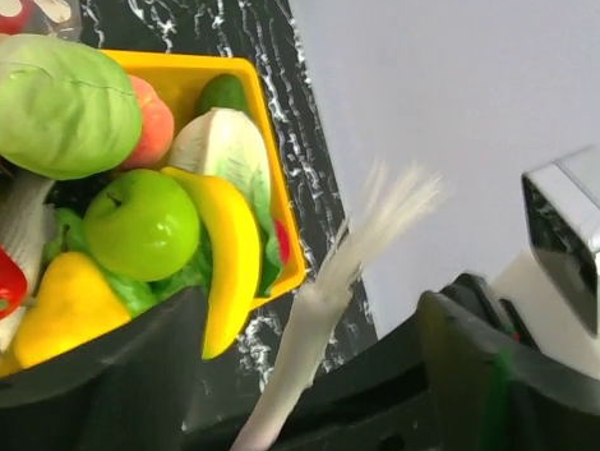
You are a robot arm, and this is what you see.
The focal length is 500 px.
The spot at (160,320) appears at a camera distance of 11.0 cm.
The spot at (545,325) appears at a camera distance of 15.3 cm.
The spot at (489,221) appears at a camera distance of 71.2 cm.
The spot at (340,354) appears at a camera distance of 69.6 cm.
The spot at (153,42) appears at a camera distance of 51.5 cm.
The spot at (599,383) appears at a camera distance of 7.9 cm.
